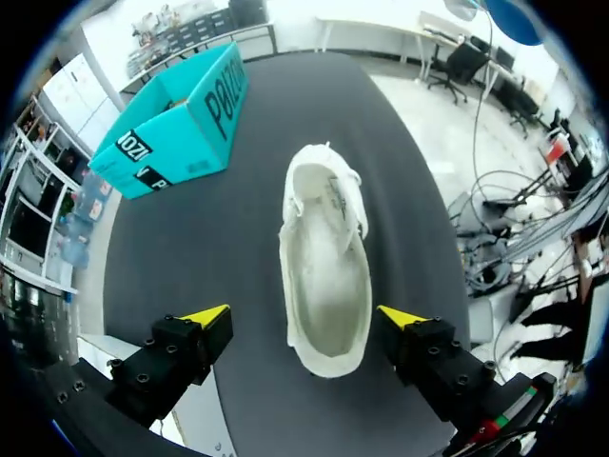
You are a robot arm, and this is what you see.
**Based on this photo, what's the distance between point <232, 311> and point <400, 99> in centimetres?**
The distance is about 225.9 centimetres.

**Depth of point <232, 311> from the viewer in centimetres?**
I'd estimate 24.4 centimetres.

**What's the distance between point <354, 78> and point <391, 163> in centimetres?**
Around 35.2 centimetres.

